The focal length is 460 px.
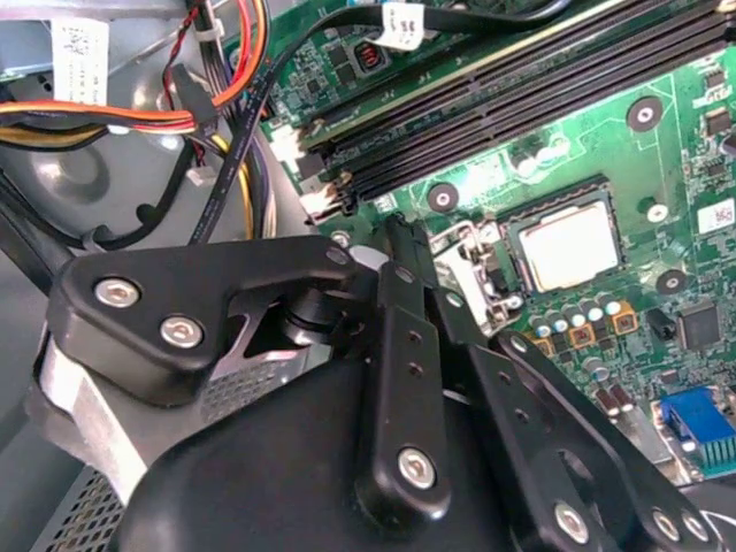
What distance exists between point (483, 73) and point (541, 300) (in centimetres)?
9.8

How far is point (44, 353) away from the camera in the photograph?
76mm

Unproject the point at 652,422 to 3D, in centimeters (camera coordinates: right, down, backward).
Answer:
(14.5, 7.6, -22.9)

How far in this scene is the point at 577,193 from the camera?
171 mm

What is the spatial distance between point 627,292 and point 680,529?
134 millimetres

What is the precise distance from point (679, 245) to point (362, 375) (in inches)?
6.49

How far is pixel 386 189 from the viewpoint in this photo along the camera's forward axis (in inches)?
6.66

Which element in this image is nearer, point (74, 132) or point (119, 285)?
point (119, 285)

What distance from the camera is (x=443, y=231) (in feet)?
0.587

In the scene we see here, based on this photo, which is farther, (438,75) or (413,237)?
(413,237)

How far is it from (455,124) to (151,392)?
0.128 metres

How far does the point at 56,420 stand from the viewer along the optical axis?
3.09 inches

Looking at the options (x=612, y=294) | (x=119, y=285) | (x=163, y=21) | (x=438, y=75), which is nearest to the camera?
(x=119, y=285)

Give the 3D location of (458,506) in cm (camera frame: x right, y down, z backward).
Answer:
(1.4, 3.5, -6.8)

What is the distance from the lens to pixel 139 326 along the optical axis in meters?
0.069

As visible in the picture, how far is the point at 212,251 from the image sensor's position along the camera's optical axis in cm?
9.2

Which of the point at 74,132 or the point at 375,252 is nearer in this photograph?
the point at 375,252

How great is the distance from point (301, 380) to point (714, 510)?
0.188 meters

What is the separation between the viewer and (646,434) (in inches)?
8.37

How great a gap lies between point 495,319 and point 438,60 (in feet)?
0.356

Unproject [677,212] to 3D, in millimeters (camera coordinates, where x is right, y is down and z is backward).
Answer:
(122, -24, -177)

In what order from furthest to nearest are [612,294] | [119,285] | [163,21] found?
[612,294], [163,21], [119,285]

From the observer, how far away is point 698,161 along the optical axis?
167mm
